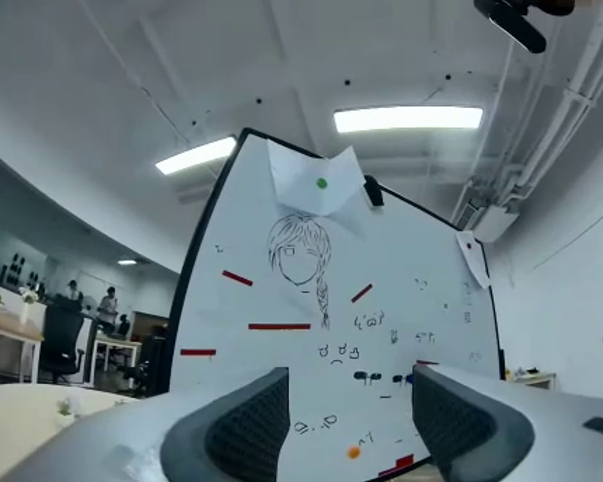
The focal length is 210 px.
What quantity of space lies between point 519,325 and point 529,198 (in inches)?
80.10

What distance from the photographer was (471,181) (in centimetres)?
184.6

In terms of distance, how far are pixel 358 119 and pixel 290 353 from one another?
5.828 feet

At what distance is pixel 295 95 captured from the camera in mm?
2312

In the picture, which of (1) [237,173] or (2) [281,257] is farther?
(1) [237,173]

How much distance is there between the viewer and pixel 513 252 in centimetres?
232.9

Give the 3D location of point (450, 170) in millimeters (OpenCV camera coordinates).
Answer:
(1979, -1040, 2395)

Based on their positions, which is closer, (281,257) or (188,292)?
(188,292)

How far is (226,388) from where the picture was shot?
0.066m

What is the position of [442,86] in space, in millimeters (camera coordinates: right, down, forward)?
(1380, -1725, 1698)

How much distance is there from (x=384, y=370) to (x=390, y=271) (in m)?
0.278

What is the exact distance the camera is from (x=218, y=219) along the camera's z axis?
467mm

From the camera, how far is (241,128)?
9.113ft

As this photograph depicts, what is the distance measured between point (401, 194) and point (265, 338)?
10.357 ft

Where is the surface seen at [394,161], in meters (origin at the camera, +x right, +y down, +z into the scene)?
(1.193, -1.089, 2.574)

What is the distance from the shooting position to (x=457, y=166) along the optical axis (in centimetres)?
231.3

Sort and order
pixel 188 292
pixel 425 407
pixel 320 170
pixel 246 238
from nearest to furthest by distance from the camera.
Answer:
pixel 425 407
pixel 188 292
pixel 246 238
pixel 320 170

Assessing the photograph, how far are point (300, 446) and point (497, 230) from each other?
3777 mm

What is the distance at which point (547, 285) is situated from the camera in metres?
1.592

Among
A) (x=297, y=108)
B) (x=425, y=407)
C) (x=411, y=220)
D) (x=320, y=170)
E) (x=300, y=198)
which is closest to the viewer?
(x=425, y=407)

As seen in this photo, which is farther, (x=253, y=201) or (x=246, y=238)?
(x=253, y=201)

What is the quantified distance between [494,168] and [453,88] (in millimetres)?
1255

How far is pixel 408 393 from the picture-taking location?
16.51 inches
